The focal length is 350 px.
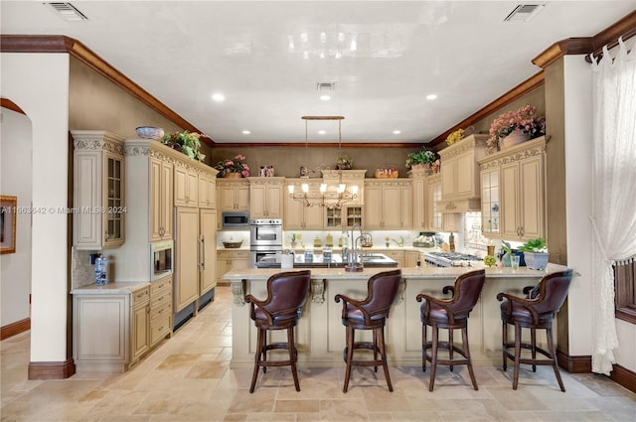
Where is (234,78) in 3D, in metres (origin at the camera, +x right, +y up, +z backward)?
(-1.01, 1.59, -4.17)

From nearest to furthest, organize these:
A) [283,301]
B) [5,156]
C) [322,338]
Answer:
1. [283,301]
2. [322,338]
3. [5,156]

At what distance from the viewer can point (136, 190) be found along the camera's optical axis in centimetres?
395

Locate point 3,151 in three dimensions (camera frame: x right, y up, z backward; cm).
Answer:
(-404, 77, -445)

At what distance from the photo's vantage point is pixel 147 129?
4.08 metres

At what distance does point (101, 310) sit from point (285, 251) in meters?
3.70

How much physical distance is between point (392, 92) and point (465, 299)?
287cm

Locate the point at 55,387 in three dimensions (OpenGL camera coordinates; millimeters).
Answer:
(-2399, -1615, -3164)

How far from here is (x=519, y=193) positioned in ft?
13.2

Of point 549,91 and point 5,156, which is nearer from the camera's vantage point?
point 549,91

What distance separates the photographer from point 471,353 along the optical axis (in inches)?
144

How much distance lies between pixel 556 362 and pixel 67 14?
204 inches

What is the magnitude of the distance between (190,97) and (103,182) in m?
1.87

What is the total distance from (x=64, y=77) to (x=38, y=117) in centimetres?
46

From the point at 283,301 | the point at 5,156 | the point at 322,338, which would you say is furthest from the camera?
the point at 5,156

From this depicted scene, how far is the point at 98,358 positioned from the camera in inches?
136

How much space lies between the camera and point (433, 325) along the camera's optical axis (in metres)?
3.16

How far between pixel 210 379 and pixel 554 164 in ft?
13.4

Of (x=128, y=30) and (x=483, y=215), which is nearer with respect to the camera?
(x=128, y=30)

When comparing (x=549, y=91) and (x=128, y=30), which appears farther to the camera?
(x=549, y=91)

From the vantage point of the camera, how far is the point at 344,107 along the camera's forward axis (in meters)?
5.27

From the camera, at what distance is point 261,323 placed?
3.10 meters

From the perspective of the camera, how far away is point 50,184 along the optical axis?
3.35 m
